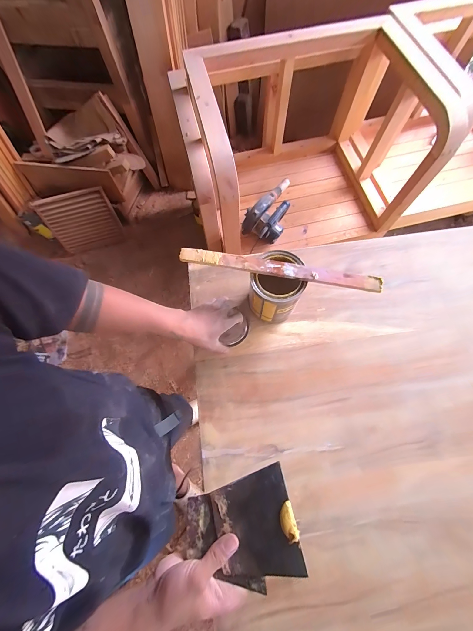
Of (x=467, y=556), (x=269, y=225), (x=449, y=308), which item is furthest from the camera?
(x=269, y=225)

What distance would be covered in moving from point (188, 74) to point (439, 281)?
3.309 ft

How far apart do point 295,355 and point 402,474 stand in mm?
285

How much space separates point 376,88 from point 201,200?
3.218 ft

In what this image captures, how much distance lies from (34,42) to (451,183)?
211.5cm

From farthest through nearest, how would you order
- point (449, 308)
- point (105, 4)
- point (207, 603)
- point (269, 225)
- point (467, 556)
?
1. point (105, 4)
2. point (269, 225)
3. point (449, 308)
4. point (467, 556)
5. point (207, 603)

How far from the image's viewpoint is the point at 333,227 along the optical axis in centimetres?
114.7

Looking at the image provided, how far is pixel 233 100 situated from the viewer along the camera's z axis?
1.681 meters

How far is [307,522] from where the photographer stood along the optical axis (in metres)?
0.431

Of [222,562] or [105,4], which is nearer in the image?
[222,562]

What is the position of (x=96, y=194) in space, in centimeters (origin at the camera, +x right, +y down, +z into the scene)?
(-77.6, -66.8, 134.7)

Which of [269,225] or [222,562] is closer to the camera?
[222,562]

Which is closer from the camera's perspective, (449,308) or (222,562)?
(222,562)

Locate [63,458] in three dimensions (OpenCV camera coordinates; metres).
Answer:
(-0.136, 0.112, 0.192)

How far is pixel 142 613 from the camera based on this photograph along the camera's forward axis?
0.872 ft

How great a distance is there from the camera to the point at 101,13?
1094 millimetres

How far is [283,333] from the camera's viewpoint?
539 millimetres

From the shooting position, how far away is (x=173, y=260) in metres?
1.591

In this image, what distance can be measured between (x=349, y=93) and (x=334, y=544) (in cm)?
161.7

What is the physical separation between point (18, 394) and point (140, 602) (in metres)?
0.286

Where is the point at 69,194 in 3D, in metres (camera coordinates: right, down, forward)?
(-0.914, -0.659, 1.331)

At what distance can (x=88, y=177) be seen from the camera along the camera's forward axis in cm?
132.1

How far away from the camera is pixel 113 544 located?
0.287 metres
